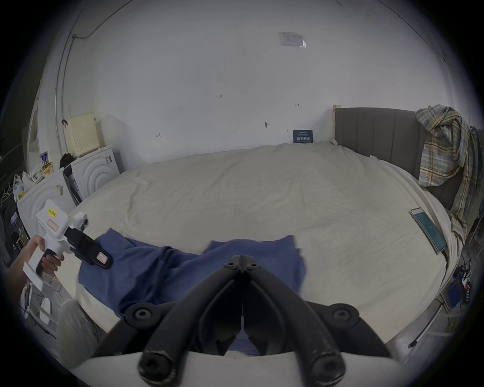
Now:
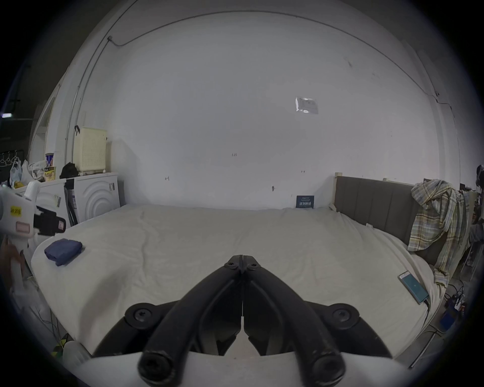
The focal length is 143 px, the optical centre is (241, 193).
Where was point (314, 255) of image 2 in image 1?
[305, 179]
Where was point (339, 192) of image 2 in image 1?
[339, 124]
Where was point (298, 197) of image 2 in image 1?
[294, 132]
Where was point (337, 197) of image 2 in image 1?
[337, 131]
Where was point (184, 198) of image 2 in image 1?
[178, 150]
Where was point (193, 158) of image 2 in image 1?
[179, 109]
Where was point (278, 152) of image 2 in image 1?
[266, 87]
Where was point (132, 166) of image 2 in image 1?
[124, 134]
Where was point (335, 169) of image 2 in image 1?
[333, 102]
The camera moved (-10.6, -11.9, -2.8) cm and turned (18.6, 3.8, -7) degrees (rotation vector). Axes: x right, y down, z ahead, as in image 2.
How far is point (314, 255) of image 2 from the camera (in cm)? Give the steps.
In image 1: (305, 179)
Lens distortion: too large to triangulate
Estimated depth ≈ 49.1 cm
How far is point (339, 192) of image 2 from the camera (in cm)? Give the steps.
In image 1: (339, 124)
Lens distortion: too large to triangulate
Estimated depth ≈ 103.2 cm
